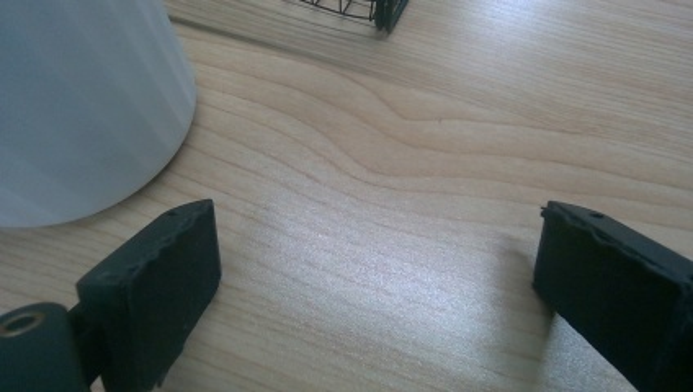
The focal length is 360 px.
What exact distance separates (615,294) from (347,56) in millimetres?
116

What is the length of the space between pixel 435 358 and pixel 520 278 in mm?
33

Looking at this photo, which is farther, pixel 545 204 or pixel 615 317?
pixel 545 204

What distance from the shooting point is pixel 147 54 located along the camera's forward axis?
0.295 feet

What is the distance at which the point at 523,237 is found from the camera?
10.5 centimetres

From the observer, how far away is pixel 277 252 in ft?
0.34

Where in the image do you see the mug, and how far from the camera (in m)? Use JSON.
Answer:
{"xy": [72, 106], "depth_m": 0.077}

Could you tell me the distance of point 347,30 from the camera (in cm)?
14.7

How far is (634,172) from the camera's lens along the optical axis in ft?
0.38

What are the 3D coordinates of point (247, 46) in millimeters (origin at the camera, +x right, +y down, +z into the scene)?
(-40, -60, 143)

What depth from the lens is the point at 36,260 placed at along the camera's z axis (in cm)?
10.1

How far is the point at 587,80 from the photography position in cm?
13.4

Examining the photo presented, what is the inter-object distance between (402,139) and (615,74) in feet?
0.29

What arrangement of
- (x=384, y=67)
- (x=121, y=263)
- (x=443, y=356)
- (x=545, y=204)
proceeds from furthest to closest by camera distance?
(x=384, y=67)
(x=545, y=204)
(x=443, y=356)
(x=121, y=263)

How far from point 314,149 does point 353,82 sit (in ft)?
0.11

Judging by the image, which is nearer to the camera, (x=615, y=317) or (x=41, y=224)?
(x=615, y=317)

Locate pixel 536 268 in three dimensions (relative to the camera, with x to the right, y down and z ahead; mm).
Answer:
(50, 19, 92)

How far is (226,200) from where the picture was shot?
0.363ft
